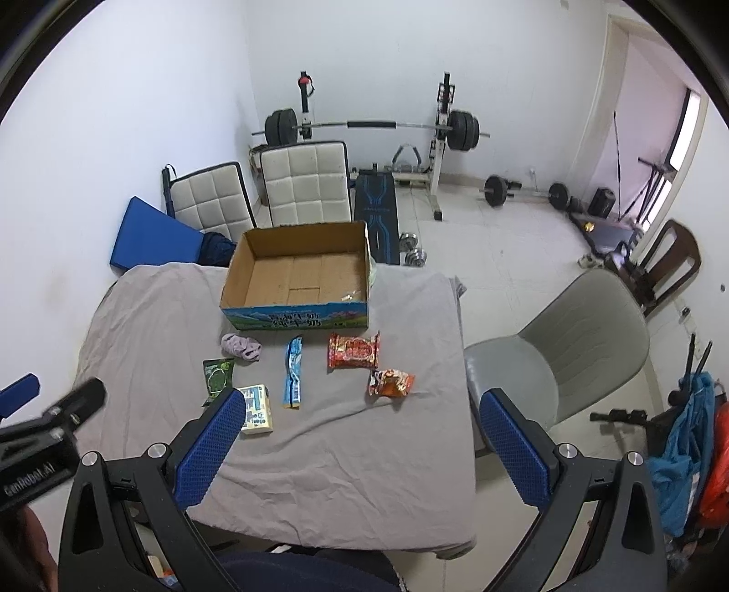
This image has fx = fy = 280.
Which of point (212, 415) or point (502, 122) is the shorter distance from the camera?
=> point (212, 415)
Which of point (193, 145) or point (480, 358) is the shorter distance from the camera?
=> point (480, 358)
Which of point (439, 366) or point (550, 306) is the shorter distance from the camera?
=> point (439, 366)
